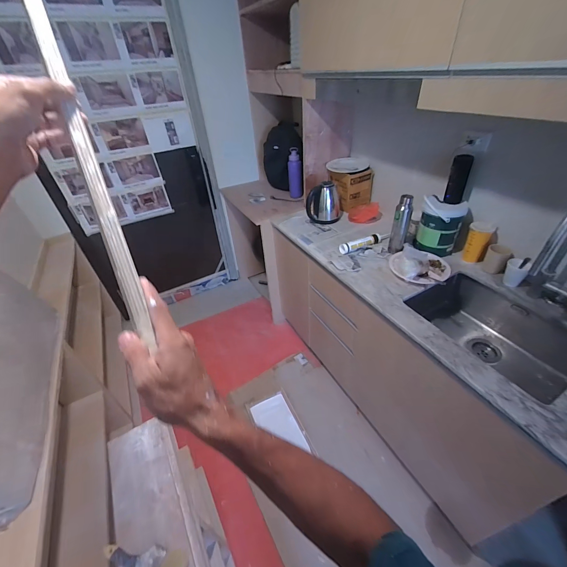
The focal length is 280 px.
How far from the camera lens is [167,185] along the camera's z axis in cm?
197.7

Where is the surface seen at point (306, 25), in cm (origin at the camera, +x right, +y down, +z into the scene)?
(10.1, -113.2, 121.7)

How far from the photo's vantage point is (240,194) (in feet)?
7.409

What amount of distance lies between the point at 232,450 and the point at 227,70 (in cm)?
217.3

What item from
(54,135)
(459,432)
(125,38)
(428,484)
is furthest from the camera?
(125,38)

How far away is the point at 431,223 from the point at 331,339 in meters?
0.794

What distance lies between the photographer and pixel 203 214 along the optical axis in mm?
2238

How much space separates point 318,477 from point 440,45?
1100mm

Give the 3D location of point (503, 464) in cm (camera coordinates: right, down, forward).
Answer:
(73.3, 60.2, 90.8)

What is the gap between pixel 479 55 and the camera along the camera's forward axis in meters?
0.799

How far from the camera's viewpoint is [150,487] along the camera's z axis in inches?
34.64

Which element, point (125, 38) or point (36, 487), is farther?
point (125, 38)

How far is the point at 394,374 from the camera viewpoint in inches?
48.12

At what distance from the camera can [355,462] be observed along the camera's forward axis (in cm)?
151.1

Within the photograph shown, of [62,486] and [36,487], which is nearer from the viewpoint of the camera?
[36,487]

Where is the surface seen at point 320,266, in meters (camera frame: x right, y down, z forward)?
(0.184, -0.084, 1.368)

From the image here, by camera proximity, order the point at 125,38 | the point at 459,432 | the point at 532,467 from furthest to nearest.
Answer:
the point at 125,38 → the point at 459,432 → the point at 532,467

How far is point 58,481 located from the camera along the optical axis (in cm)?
104.7

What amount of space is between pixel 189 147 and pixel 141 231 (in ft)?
2.301

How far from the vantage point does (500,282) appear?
1.182m

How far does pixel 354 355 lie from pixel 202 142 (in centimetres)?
175.9

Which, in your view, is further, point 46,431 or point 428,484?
point 428,484

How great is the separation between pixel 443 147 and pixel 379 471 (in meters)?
1.571
